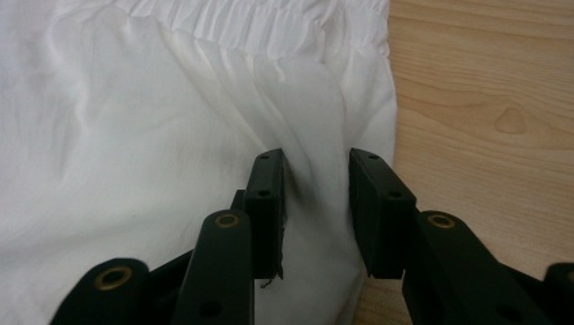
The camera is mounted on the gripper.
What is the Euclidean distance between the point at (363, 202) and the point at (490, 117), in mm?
83 mm
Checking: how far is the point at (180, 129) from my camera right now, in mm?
124 mm
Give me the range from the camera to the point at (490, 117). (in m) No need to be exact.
0.12 m
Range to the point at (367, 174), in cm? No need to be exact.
8 cm
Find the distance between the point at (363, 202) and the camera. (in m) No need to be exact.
0.08 m
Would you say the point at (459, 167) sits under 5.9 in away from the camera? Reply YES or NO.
YES
